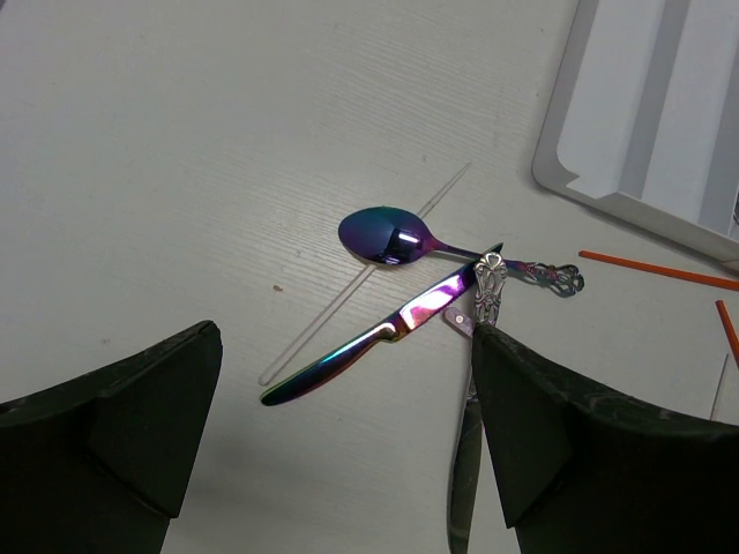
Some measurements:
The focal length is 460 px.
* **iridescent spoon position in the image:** (x=387, y=234)
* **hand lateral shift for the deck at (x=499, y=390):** no deck in view
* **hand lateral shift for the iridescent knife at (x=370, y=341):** right 1.1 cm
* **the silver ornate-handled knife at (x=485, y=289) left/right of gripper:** right
